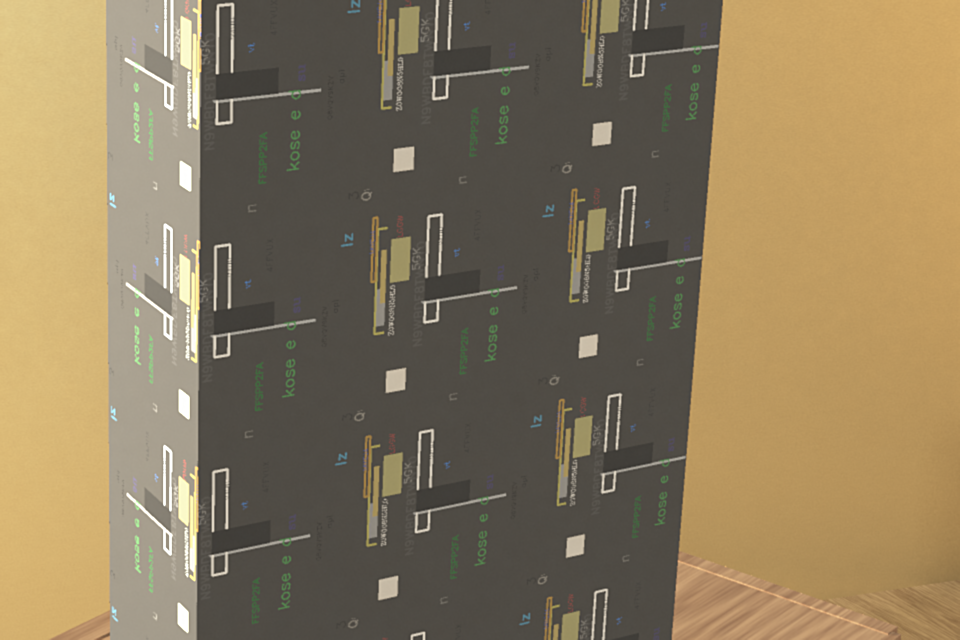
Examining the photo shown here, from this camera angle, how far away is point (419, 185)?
2.337 feet

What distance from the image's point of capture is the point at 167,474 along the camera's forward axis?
72.4 cm

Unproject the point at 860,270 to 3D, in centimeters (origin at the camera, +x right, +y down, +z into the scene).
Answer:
(62.5, -8.1, 415.1)

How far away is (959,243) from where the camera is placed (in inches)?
165.67

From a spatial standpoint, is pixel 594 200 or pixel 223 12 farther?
pixel 594 200

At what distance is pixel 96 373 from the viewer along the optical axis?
3701 millimetres

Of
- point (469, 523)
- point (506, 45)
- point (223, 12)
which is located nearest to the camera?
point (223, 12)

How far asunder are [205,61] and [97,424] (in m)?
3.113

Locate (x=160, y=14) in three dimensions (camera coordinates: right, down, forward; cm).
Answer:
(-8.6, -8.2, 68.1)

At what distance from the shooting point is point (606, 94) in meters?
0.736

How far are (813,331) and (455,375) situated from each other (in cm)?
346.2

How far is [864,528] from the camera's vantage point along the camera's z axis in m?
4.339

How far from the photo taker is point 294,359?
0.709m

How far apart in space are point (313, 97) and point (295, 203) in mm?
30

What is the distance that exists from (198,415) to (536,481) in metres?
0.121

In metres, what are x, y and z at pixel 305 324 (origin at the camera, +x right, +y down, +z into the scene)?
(-0.049, 0.001, 0.707)

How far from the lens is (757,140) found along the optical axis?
157.13 inches

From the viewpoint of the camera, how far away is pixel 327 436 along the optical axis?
28.49 inches

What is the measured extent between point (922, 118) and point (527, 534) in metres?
3.416

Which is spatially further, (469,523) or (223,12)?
(469,523)

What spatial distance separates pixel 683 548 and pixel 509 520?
136.63 inches

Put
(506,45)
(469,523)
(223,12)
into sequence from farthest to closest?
1. (469,523)
2. (506,45)
3. (223,12)

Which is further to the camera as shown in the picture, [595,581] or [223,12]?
[595,581]
